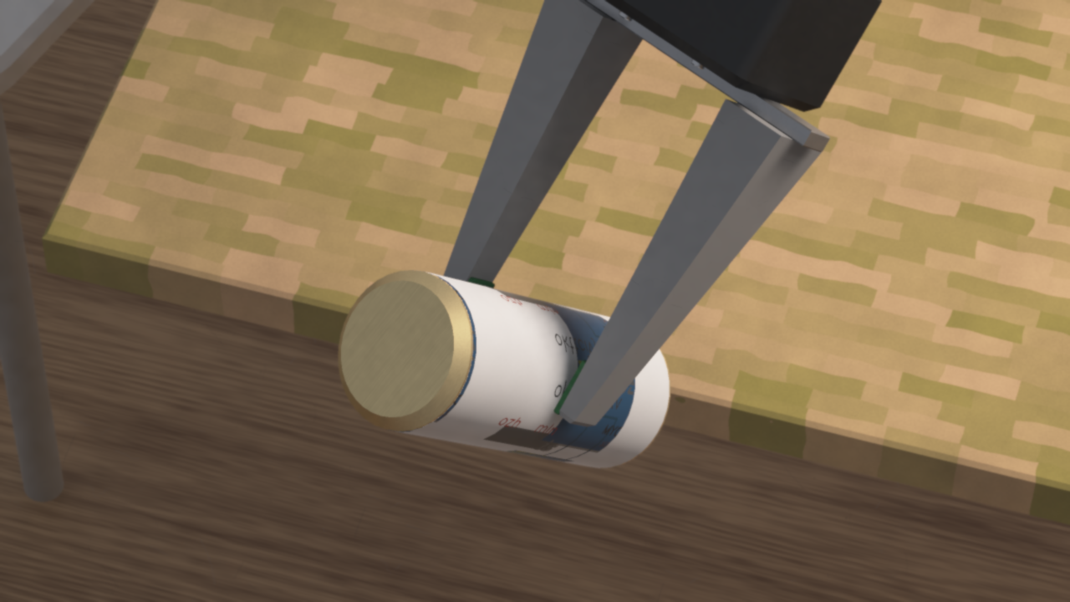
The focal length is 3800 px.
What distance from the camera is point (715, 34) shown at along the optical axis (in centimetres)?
123.4

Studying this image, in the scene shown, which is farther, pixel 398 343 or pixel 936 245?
pixel 936 245

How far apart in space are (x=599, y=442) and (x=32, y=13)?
109.3cm

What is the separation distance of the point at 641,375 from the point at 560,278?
35.5 cm

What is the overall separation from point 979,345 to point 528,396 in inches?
17.10

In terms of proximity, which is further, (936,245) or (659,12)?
(936,245)

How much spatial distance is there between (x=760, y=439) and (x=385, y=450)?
107.2cm

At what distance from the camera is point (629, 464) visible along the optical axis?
2.685m

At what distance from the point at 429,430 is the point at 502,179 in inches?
4.03

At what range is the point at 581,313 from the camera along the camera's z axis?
4.296 ft

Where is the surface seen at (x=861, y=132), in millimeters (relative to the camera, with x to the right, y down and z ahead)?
(148, -76, 1719)

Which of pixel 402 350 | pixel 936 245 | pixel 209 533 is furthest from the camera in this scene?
pixel 209 533

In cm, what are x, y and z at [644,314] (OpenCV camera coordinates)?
(3.6, 0.5, 125.6)

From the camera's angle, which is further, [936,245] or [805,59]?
[936,245]

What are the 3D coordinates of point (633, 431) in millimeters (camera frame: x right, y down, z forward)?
(34, 45, 1319)

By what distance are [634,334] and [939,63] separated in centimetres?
52.3

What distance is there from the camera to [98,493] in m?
2.667

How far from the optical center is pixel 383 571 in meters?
2.630

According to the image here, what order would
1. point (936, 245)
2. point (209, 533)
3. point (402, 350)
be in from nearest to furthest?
point (402, 350) → point (936, 245) → point (209, 533)

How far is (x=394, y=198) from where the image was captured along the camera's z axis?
169.4 centimetres

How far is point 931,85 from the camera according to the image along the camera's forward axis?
1.735 m

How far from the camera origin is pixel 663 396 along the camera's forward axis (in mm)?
1327

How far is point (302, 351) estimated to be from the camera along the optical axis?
2743 mm
